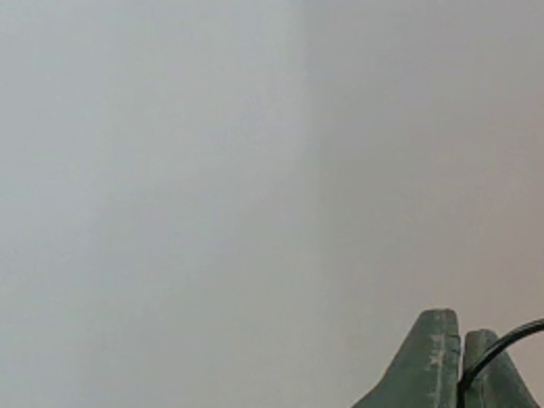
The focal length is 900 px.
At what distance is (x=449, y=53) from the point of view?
2.858ft

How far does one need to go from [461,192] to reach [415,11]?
0.591 feet

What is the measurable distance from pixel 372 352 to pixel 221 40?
12.04 inches

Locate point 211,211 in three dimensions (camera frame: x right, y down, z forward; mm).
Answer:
(-45, 6, 768)

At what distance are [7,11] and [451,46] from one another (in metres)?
0.397

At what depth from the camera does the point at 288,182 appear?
797 mm

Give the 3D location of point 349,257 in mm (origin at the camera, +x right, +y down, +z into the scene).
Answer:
(72, 48, 819)

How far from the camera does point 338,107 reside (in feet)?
2.687

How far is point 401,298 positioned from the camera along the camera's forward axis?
84.0cm

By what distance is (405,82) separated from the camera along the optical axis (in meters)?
0.850

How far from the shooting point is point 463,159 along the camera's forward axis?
0.875m

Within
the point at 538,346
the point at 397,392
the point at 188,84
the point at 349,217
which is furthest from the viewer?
the point at 538,346

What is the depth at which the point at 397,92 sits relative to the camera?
2.772 ft

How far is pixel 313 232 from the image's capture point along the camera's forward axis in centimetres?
80.6

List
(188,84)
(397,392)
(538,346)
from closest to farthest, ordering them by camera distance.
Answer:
1. (397,392)
2. (188,84)
3. (538,346)

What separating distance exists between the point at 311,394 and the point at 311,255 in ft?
0.402

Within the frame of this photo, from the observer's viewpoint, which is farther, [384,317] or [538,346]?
[538,346]

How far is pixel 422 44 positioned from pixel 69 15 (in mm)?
320

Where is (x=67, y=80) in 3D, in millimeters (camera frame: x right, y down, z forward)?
(-147, -93, 726)

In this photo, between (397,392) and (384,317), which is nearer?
(397,392)

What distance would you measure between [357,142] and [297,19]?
120mm

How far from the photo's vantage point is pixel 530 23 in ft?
3.003
